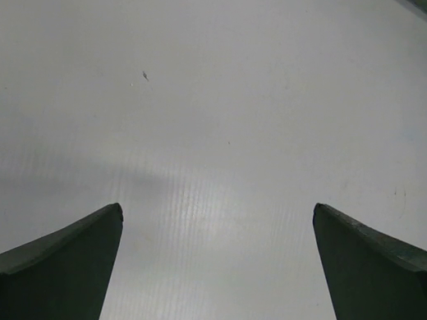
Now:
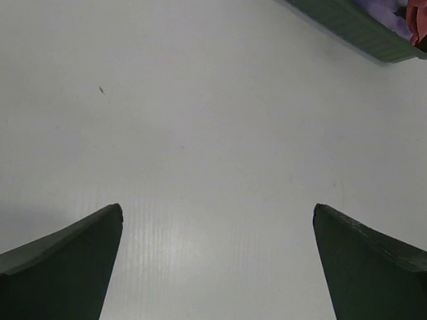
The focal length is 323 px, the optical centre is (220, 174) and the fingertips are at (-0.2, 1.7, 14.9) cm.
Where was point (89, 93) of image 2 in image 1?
[131, 79]
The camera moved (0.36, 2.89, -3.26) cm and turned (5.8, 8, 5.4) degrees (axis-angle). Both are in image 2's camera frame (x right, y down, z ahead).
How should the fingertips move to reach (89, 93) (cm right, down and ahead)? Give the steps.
In image 1: (131, 79)
Lens distortion: small
Without the rotation = (131, 79) rotated by (-5.8, -8, -5.4) degrees = (76, 121)
Shift in y = 121 - 93 = 28 px
Pixels from centre = 121 - 174 = -53 px
Depth = (focal length × move down - pixels from centre × move ahead) / shift = (323 × 2.89 - (-53) × (-3.26)) / 28 = (933.47 - 172.78) / 28 = 760.69 / 28 = 27.2 cm
Right of the camera = (x - centre x) × depth / focal length = (89 - 220) × 27.2 / 323 = -11.0 cm
Down from the camera = (y - centre y) × depth / focal length = (93 - 174) × 27.2 / 323 = -6.8 cm
From the fingertips = (right, down, depth) - fingertips = (-11.0, -6.8, 27.2) - (-0.2, 1.7, 14.9) = (-10.8, -8.5, 12.3) cm
If I closed now, would that point be between the fingertips? no
